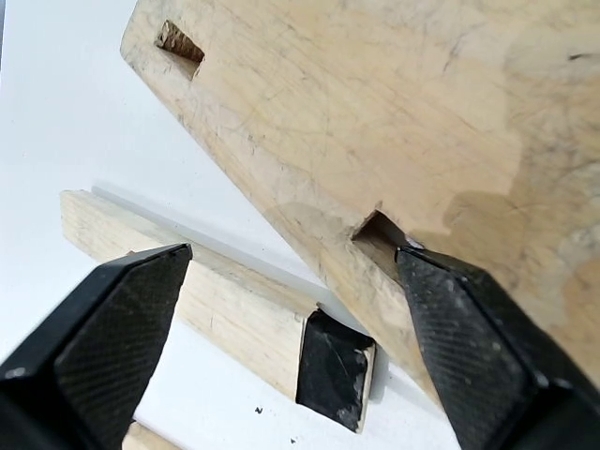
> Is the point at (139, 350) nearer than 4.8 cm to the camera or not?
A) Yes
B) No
B
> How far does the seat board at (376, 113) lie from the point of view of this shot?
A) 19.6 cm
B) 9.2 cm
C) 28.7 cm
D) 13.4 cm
B
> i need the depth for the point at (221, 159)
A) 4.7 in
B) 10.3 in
A
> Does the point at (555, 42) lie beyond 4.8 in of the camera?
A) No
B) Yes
A
